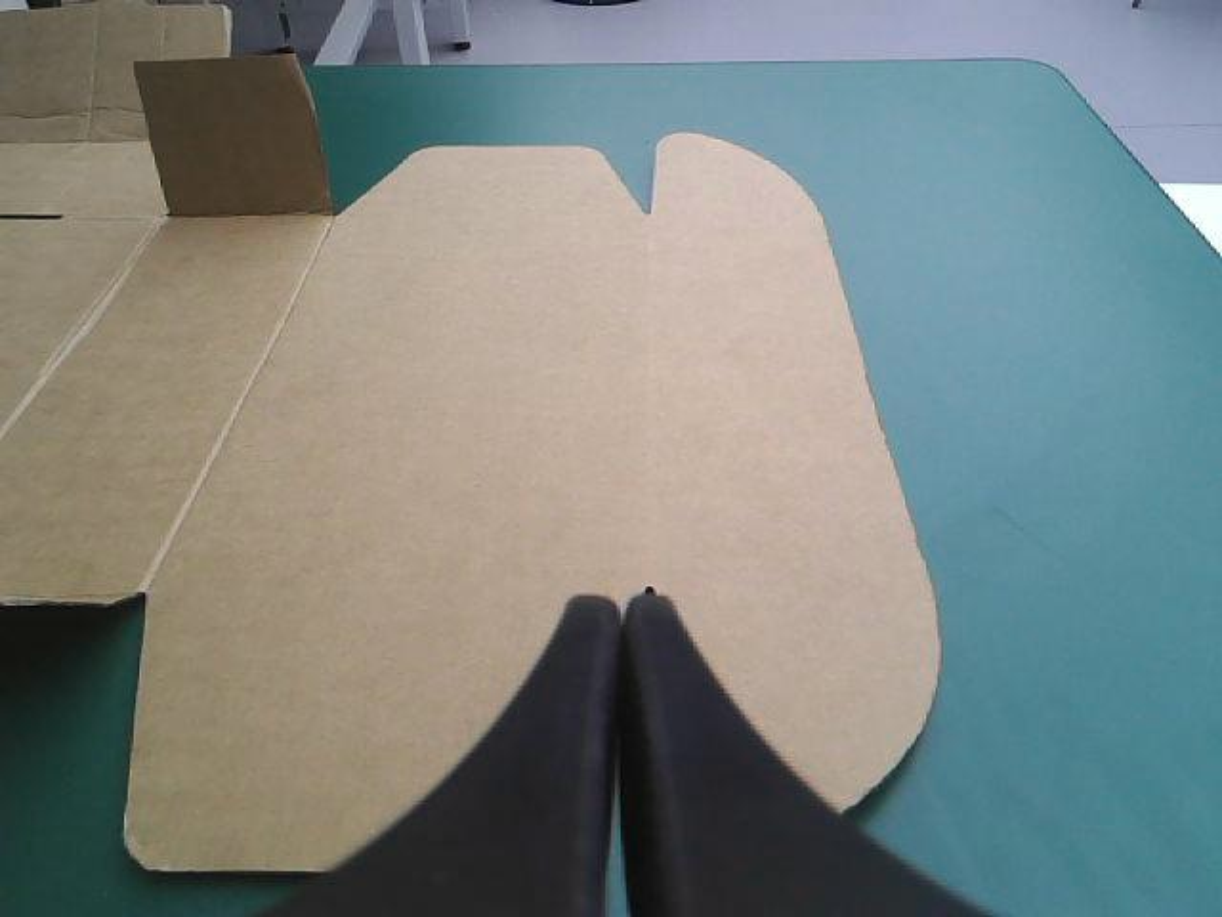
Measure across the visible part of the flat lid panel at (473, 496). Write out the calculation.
Physical size ≈ 28.1 cm
Edges: (183, 530), (886, 449)
Size in the image = √((886 - 183)² + (530 - 449)²) = 708 px
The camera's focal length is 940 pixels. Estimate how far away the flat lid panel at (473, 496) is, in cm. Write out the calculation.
Depth = focal length × physical size / size in the image = 940 × 28.1 / 708 = 37.3 cm
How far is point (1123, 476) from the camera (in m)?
0.384
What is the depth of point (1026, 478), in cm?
38.3
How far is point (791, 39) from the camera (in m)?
1.554
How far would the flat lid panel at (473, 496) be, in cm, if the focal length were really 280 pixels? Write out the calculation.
Depth = focal length × physical size / size in the image = 280 × 28.1 / 708 = 11.1 cm
